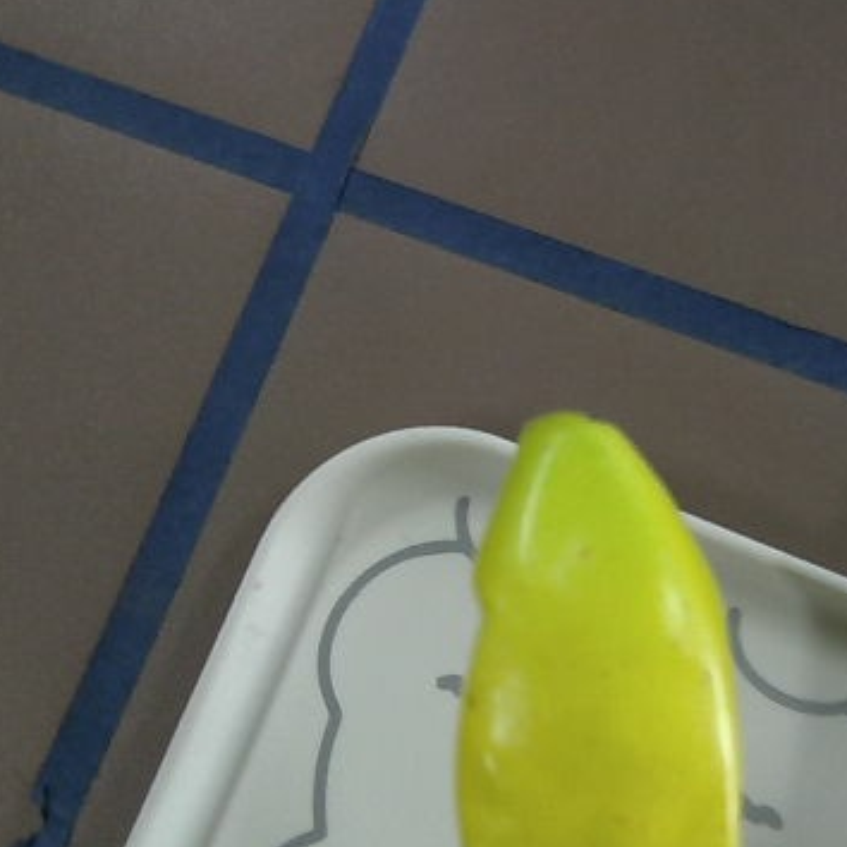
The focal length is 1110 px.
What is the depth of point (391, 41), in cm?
23.3
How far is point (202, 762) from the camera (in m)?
0.20
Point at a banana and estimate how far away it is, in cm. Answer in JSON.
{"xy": [601, 754], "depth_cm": 13.8}
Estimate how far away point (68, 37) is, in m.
0.23
